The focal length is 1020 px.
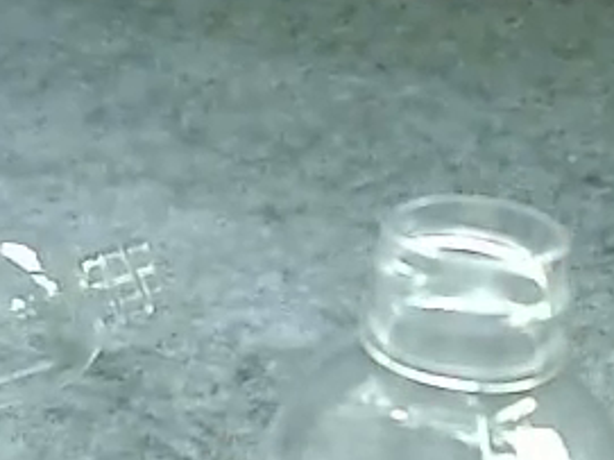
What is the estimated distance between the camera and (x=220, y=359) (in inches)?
10.02

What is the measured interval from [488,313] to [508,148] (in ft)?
0.66

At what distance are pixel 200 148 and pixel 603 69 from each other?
0.13 metres

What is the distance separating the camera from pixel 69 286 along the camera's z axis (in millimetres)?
278

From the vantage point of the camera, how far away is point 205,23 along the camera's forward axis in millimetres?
361

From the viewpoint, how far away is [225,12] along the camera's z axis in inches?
14.35

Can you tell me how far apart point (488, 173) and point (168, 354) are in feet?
0.34

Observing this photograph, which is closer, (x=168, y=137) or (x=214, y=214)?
(x=214, y=214)

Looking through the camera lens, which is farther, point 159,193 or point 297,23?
point 297,23

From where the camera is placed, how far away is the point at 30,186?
309mm

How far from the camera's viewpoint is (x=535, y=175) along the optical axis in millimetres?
289

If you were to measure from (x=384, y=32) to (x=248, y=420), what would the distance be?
6.26 inches

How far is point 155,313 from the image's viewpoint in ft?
0.88

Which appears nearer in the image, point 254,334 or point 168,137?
point 254,334

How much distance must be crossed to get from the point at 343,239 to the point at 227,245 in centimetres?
3.2

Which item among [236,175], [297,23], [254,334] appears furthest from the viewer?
[297,23]

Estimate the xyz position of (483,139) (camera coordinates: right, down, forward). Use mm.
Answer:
(52, -27, 302)

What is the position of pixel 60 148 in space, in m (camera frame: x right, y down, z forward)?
(-0.075, -0.025, 0.320)

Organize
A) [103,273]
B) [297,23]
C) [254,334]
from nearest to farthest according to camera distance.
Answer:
[254,334], [103,273], [297,23]

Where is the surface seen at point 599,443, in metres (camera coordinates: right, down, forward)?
(0.032, 0.024, 0.110)

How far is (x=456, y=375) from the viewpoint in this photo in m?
0.11

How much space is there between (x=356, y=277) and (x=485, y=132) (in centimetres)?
6.9

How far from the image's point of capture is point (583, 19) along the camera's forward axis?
34.0 cm
